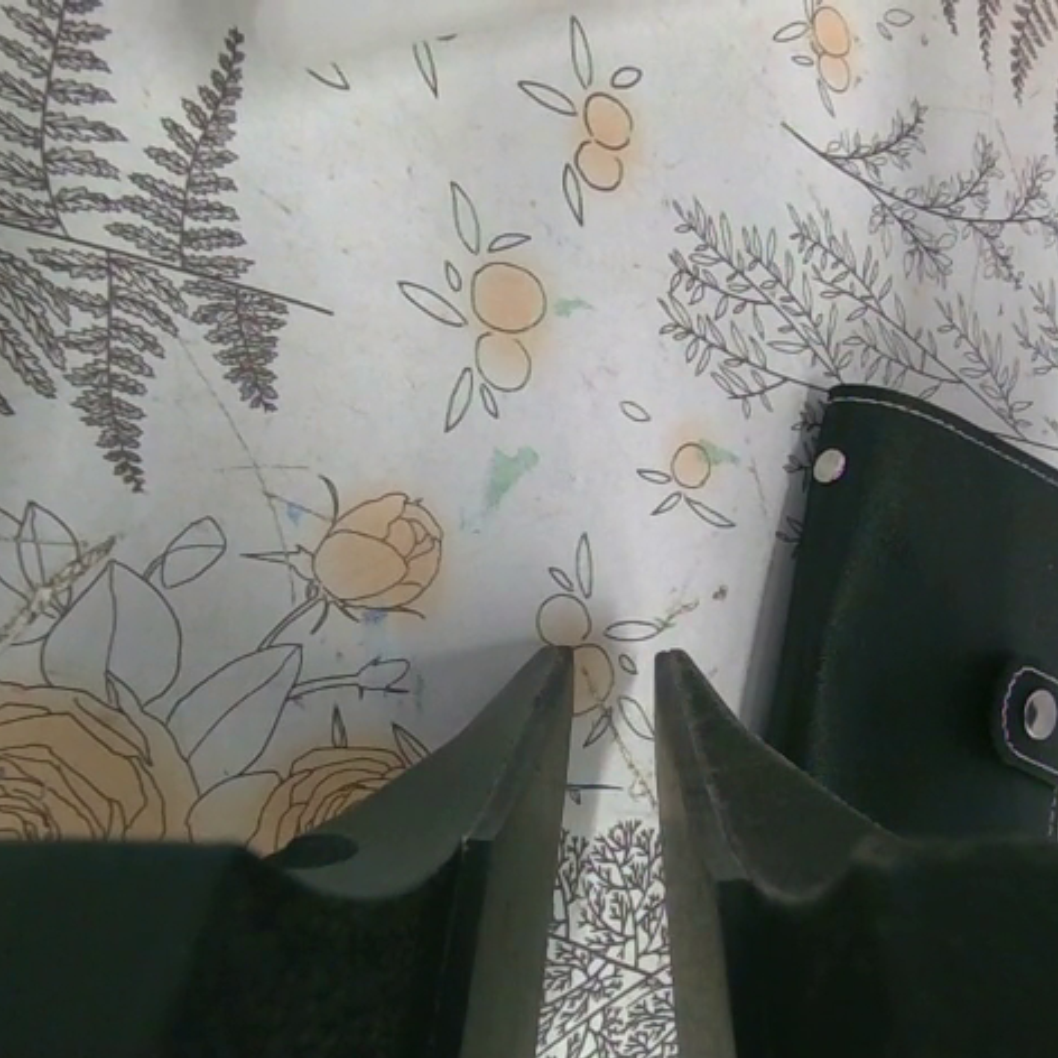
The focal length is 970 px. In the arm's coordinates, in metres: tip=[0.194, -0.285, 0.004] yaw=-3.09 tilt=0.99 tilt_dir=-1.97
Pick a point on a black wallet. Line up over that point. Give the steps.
Black wallet: at (933, 648)
Where the gripper would land: (587, 663)
Error right in the picture ≈ 0.065 m
Error up in the picture ≈ 0.001 m
Picture right, in the arm's axes = (cos(yaw), sin(yaw)) = (cos(-3.09), sin(-3.09)) = (-0.999, -0.052)
Picture up, in the arm's axes = (-sin(yaw), cos(yaw)) = (0.052, -0.999)
Move = error right * picture right + error up * picture up = 0.065 * (-0.999, -0.052) + 0.001 * (0.052, -0.999) = (-0.065, -0.004) m
Goal = tip + move = (0.194, -0.285) + (-0.065, -0.004) = (0.129, -0.289) m
Length of the move = sqrt((-0.065)^2 + (-0.004)^2) = 0.065 m
Lined up already (within 0.02 m)? 0.065 >= 0.02, so no
